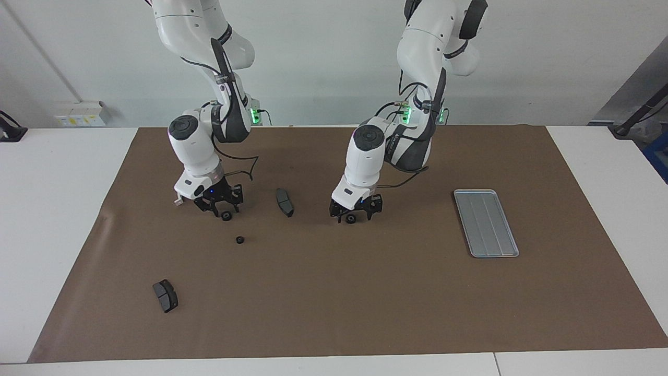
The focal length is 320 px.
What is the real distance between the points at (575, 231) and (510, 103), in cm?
126.4
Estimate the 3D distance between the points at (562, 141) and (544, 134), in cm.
6.9
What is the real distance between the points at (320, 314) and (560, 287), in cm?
66.9
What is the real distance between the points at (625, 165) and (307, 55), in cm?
145.1
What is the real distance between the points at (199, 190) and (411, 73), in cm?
60.4
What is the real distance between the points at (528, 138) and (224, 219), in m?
1.15
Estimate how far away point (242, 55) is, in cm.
109.5
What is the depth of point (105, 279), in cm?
87.9
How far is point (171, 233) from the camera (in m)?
0.97
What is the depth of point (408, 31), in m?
0.76
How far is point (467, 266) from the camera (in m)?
0.92
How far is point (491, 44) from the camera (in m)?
1.68
